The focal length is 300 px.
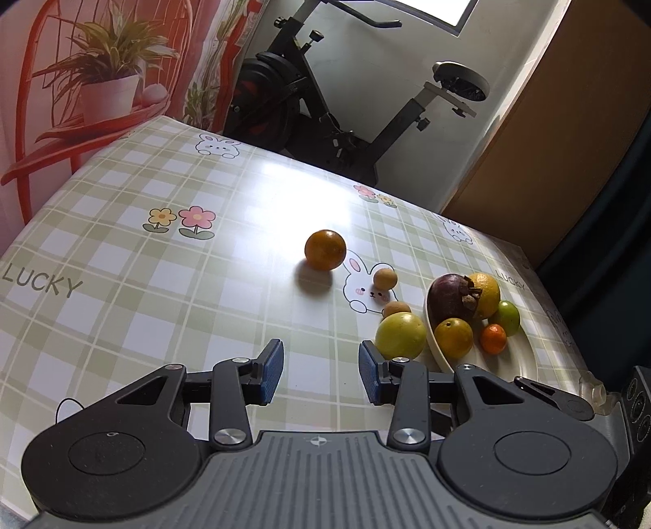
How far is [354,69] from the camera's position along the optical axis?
113.8 cm

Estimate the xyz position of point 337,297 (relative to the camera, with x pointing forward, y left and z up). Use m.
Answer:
(0.308, -0.019, -0.023)

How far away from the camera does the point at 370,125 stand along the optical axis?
1.27 metres

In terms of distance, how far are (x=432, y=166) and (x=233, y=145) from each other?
111.5 cm

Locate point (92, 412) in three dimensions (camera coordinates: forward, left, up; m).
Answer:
(0.057, 0.059, -0.036)

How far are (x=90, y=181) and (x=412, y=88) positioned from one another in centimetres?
127.5

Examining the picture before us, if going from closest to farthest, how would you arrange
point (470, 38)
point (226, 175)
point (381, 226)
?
point (226, 175), point (381, 226), point (470, 38)

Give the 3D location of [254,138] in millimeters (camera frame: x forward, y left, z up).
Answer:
(1183, 272, 577)

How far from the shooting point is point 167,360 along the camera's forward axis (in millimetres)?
197

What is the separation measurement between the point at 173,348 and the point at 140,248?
10.9 cm

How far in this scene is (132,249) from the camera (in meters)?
0.25

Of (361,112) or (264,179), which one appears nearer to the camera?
(264,179)

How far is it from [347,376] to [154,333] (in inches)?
6.33

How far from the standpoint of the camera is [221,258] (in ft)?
0.93

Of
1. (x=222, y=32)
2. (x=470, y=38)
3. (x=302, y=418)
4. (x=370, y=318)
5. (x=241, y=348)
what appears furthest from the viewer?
(x=470, y=38)

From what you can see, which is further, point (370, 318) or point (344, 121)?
point (344, 121)

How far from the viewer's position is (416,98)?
2.861 ft

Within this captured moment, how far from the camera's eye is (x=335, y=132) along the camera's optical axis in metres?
0.87

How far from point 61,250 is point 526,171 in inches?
34.00

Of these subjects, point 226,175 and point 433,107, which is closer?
point 226,175

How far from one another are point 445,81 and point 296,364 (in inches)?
38.26

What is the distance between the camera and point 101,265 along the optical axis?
0.22 m

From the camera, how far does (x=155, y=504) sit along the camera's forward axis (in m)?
0.04
